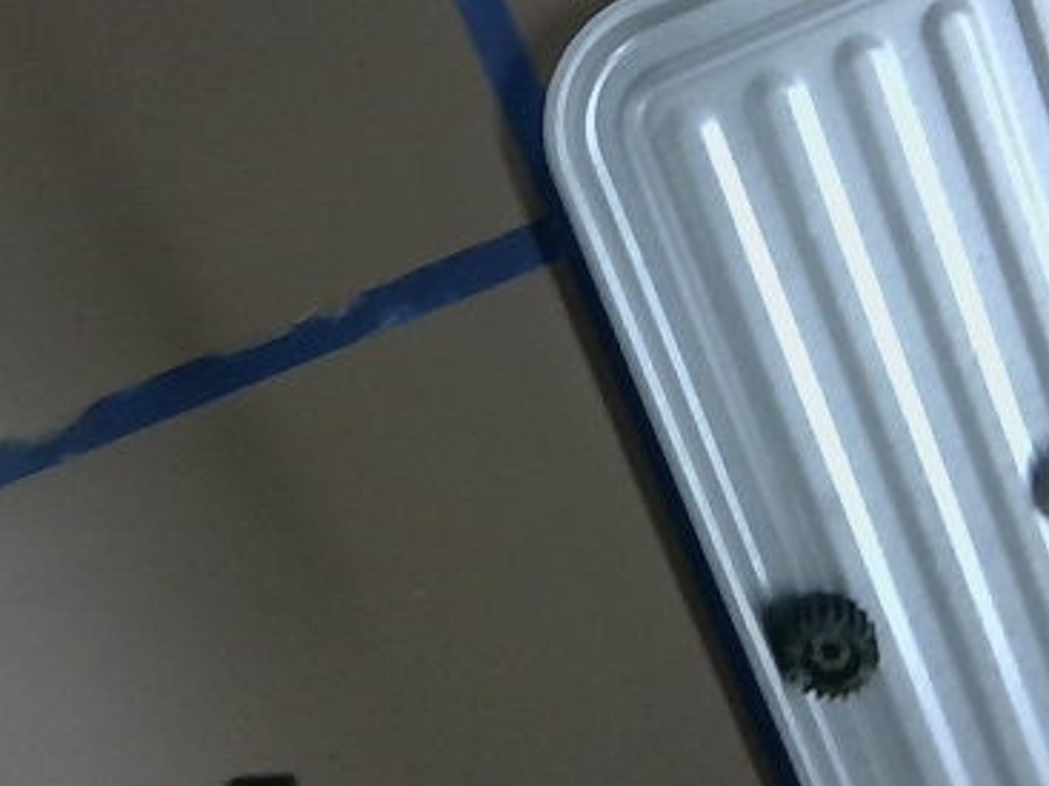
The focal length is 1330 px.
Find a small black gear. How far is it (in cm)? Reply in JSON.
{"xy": [824, 641], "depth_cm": 30.1}
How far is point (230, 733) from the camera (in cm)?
31.1
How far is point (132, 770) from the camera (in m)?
0.312
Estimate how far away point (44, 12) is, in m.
0.280
